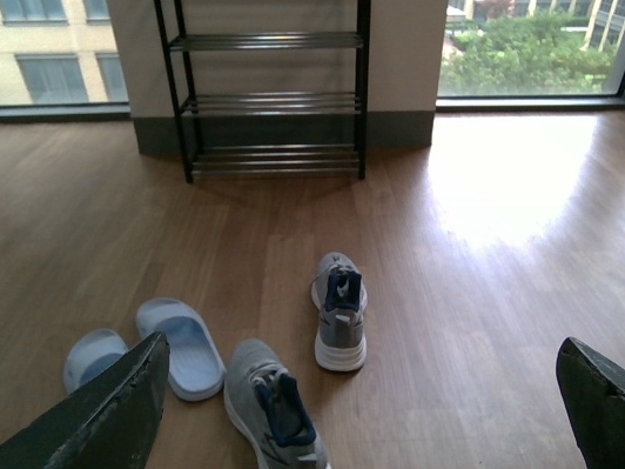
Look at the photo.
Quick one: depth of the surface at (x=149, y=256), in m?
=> About 1.005 meters
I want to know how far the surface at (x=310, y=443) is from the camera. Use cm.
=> About 53.0 centimeters
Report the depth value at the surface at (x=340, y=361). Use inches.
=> About 28.2 inches
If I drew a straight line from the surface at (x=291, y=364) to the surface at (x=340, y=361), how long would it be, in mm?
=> About 84 millimeters
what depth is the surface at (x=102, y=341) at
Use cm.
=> About 74.9 centimeters
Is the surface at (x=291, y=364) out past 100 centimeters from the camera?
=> Nope
